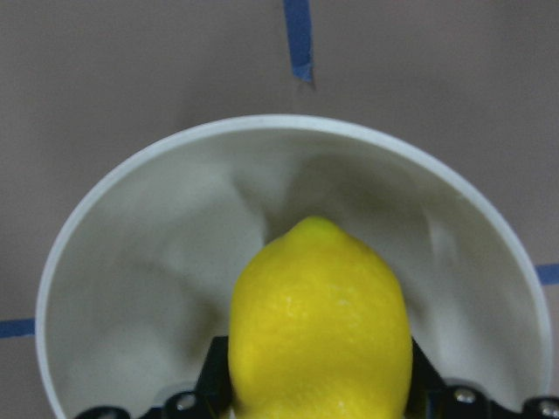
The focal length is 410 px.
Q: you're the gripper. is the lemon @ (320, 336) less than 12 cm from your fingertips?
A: yes
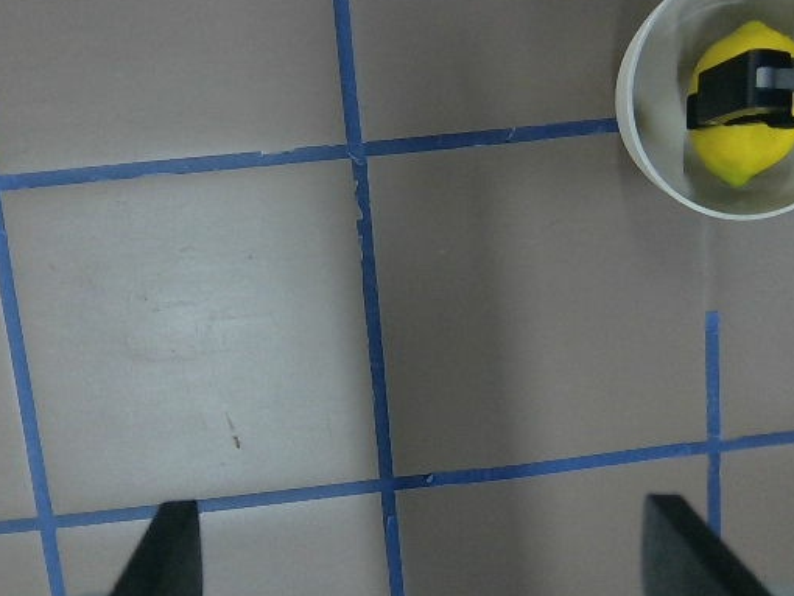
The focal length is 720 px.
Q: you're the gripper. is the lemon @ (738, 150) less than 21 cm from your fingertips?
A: no
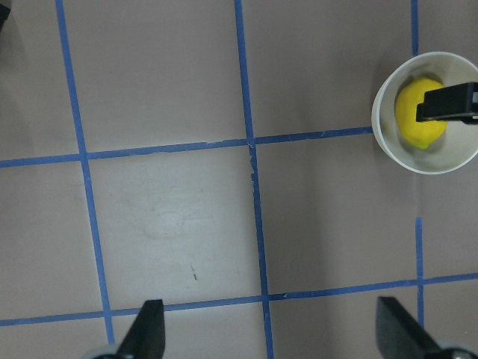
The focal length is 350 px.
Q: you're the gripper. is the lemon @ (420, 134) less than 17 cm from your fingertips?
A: no
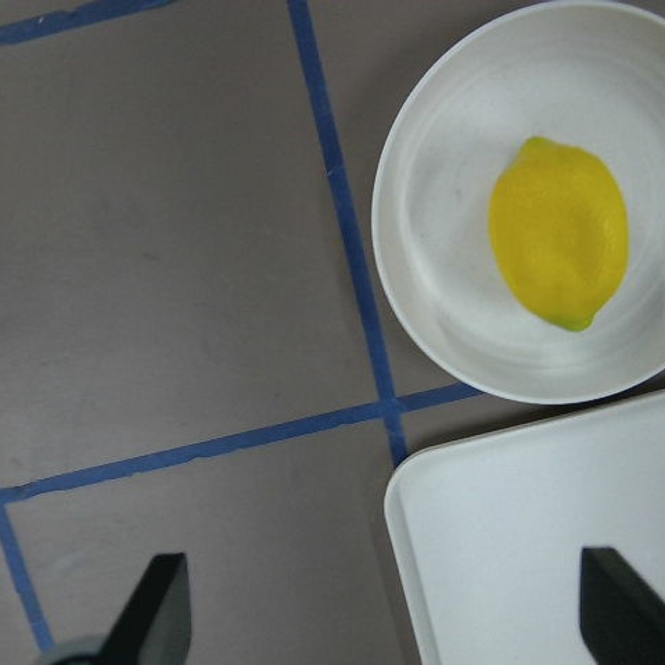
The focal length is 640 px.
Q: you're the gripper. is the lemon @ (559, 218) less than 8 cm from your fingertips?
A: no
